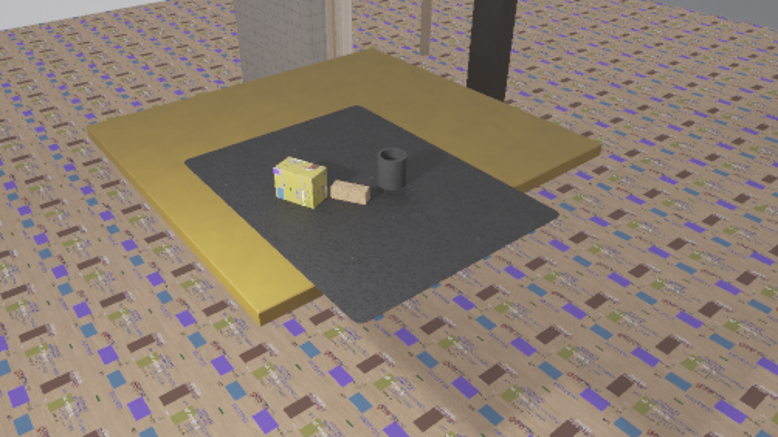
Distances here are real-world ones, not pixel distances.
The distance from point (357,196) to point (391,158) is 11.3 cm.
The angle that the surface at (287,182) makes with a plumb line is 1°.
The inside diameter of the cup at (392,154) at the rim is 4.4 cm.
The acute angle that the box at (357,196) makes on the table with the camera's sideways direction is 19°.
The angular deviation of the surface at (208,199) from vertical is 90°.
